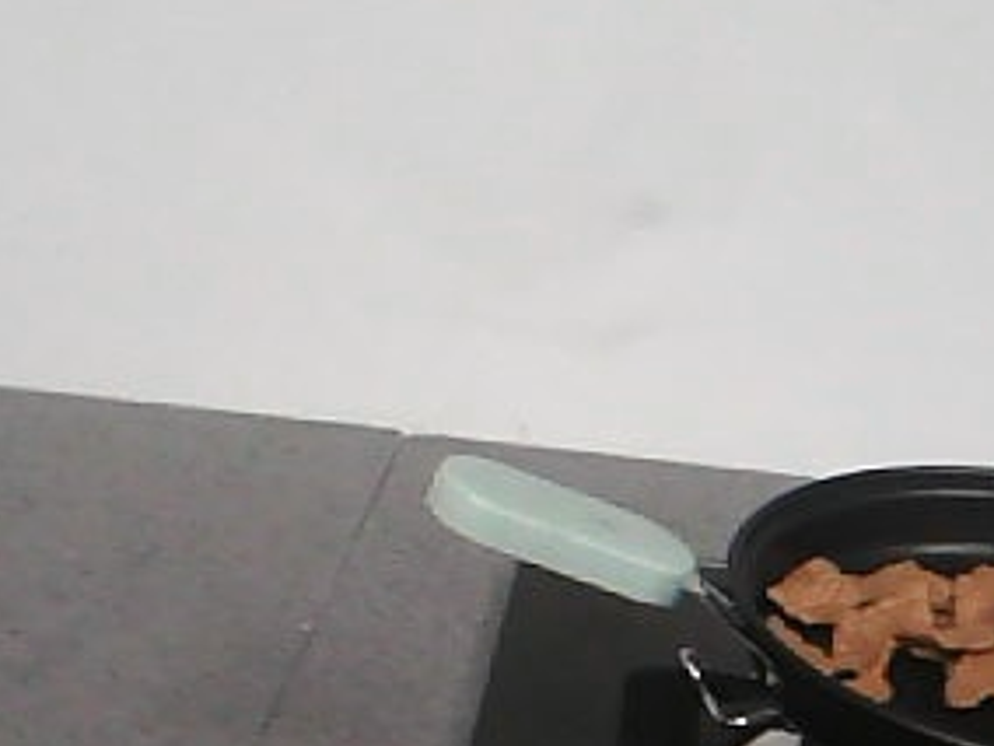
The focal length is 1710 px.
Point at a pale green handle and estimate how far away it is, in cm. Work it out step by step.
Position in the image: (523, 516)
Opposite edges: (431, 483), (695, 577)
Size in pixels = sqrt((695 - 431)^2 + (577 - 483)^2) = 280 px
Real size ≈ 6.4 cm
Depth = focal length * real size / size in pixels = 1710 * 6.4 / 280 = 39.1 cm
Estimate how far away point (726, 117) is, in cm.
64.6
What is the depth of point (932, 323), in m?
0.68
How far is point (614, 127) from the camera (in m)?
0.65
